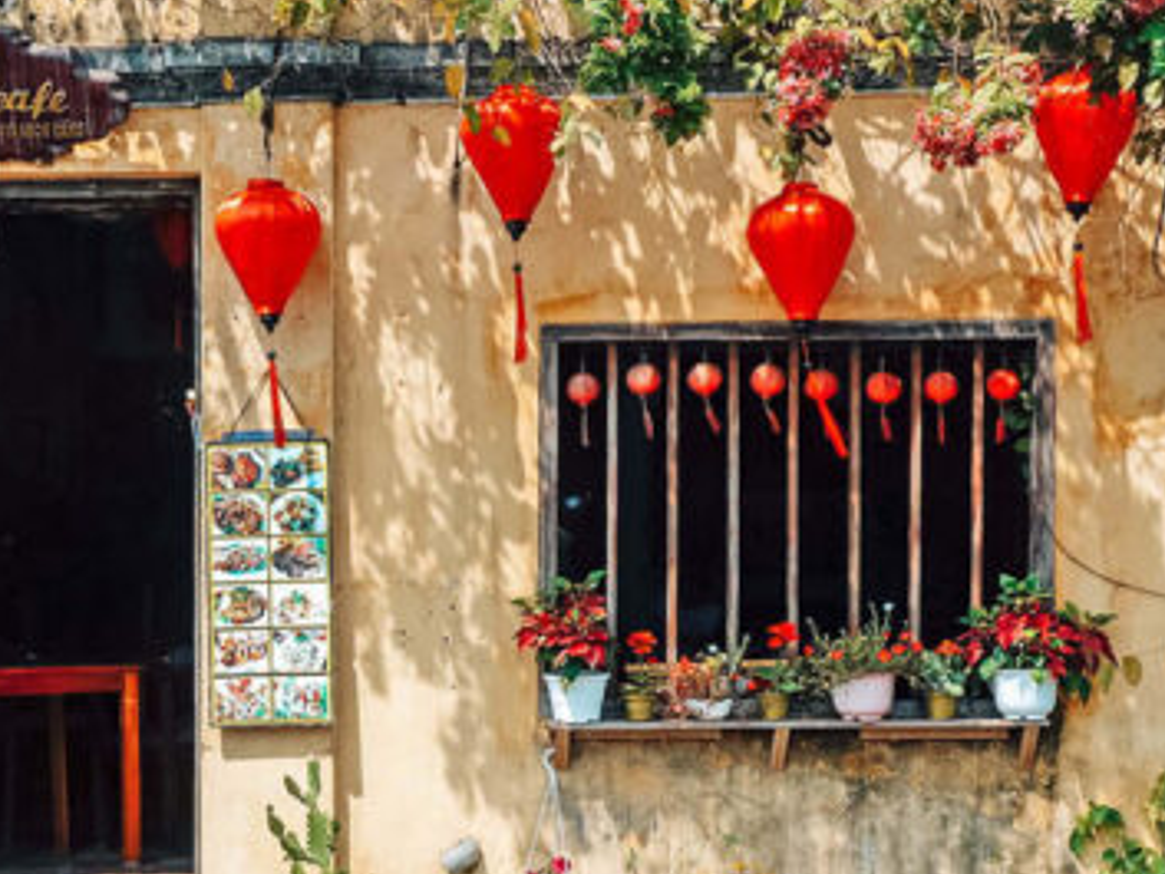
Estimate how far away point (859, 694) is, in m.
9.422
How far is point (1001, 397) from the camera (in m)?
9.531
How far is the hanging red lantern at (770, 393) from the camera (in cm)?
939.1
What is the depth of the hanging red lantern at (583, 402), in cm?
957.8
